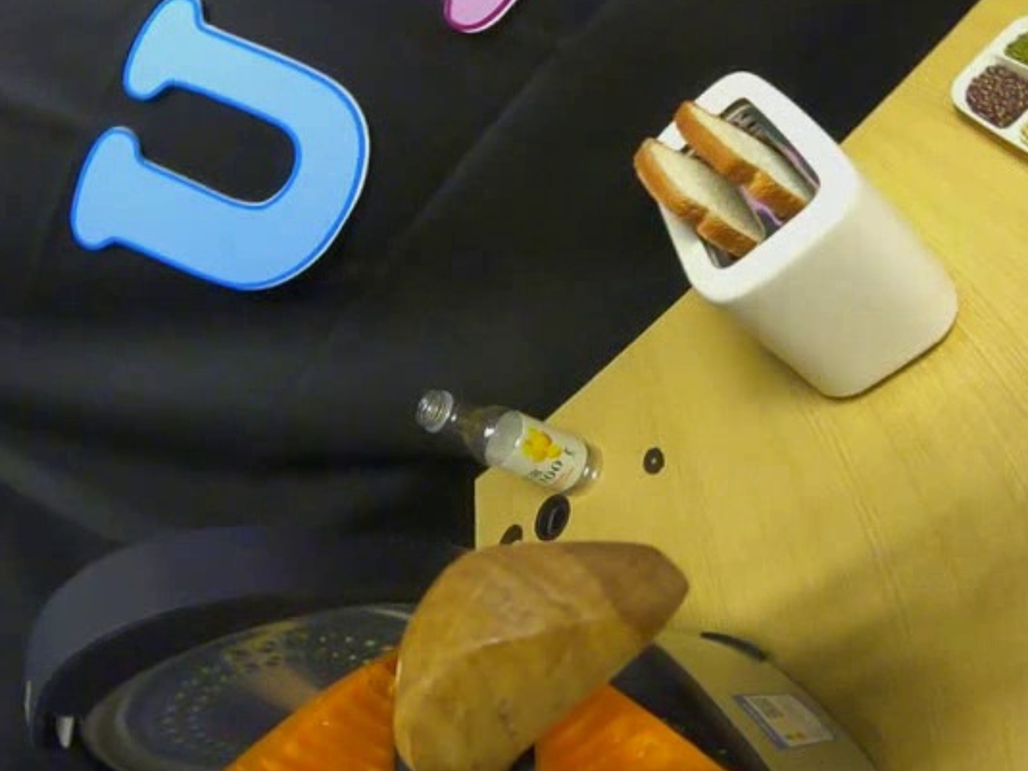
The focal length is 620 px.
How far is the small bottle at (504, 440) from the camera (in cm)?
63.0
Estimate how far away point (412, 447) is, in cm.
73.3
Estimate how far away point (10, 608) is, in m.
0.694
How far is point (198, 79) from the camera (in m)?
0.498
